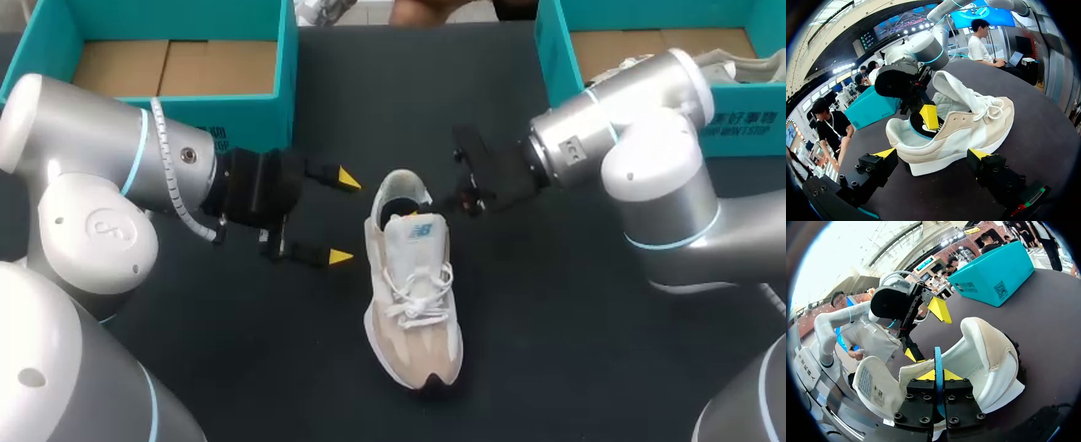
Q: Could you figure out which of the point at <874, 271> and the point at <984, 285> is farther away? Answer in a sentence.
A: The farther one is the point at <874, 271>.
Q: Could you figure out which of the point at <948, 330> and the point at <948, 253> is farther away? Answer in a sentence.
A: The farther one is the point at <948, 253>.
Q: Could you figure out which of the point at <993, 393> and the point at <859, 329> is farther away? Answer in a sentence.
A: The farther one is the point at <859, 329>.
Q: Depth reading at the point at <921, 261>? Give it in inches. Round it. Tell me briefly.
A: 210 inches, roughly.
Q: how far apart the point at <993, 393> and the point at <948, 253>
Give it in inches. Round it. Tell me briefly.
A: Somewhere around 289 inches.
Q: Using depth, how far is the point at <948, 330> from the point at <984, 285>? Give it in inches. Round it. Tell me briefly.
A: About 8 inches, straight-line.
